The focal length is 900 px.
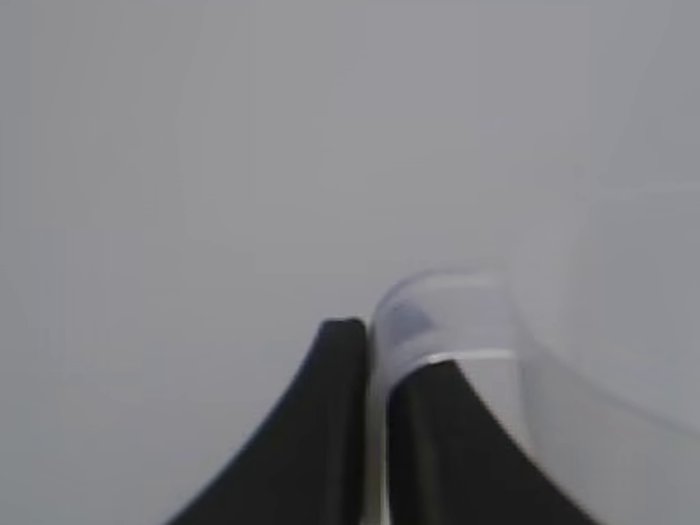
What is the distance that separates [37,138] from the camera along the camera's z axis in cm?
34.0

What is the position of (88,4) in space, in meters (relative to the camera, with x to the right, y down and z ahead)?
(-0.097, -0.096, 0.331)

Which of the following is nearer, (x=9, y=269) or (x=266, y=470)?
(x=266, y=470)

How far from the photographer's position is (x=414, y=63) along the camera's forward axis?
334mm

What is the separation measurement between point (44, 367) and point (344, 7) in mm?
179

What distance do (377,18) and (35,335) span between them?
17.8cm

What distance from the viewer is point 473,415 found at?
96 mm

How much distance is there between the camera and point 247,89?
0.336m

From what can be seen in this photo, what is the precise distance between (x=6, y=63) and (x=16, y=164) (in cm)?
3.8

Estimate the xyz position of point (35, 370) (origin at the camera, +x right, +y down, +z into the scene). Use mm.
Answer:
(-120, 41, 356)

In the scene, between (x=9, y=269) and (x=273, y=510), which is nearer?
(x=273, y=510)

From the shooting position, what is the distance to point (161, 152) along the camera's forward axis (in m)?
0.341

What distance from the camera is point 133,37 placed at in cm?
33.3

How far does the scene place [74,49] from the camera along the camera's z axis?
0.334 metres

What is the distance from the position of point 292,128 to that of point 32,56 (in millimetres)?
100

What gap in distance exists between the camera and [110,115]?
33.8 centimetres

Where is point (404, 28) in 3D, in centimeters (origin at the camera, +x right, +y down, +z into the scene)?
(2.0, -8.8, 33.1)

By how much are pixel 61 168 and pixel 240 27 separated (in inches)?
3.37

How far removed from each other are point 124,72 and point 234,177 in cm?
5.6

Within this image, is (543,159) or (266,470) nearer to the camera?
(266,470)

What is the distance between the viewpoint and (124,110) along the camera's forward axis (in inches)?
13.31
